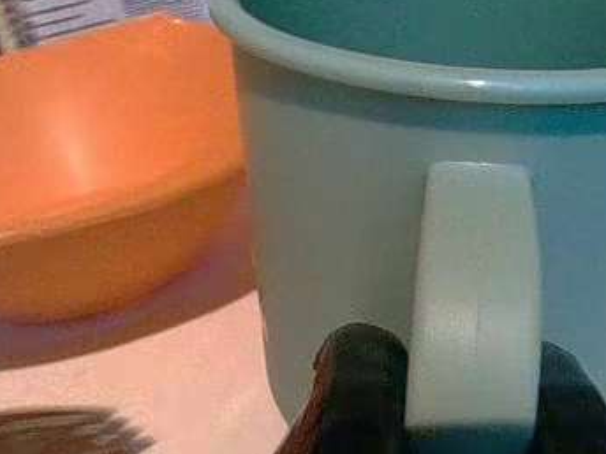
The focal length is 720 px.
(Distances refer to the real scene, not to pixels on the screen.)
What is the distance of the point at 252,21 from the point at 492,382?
6.2cm

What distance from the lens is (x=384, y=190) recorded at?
9.5cm

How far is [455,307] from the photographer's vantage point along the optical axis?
0.069 meters

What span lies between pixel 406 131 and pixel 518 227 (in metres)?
0.019

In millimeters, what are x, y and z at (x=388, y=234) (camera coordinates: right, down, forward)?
(12, 1, 98)

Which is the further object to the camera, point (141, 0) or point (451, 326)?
point (141, 0)

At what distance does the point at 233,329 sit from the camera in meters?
0.214

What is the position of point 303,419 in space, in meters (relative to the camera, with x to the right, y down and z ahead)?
(0.000, 0.020, 0.073)

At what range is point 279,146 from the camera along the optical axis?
0.352ft

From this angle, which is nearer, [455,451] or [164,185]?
[455,451]

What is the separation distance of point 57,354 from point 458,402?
0.174 m

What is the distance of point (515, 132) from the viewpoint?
84mm

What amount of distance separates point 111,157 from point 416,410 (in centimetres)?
26.0

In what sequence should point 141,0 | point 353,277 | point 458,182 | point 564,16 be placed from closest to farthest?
point 458,182 < point 353,277 < point 564,16 < point 141,0

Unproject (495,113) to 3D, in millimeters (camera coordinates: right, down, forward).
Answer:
(22, -13, 83)

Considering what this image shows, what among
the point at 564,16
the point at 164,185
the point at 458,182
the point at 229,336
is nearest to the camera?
the point at 458,182

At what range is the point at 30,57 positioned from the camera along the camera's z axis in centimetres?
31.5

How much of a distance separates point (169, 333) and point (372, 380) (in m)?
0.149

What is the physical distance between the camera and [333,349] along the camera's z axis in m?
0.089

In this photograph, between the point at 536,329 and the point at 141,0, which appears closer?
the point at 536,329

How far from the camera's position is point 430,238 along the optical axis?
3.05 inches

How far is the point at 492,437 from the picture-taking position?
65 mm
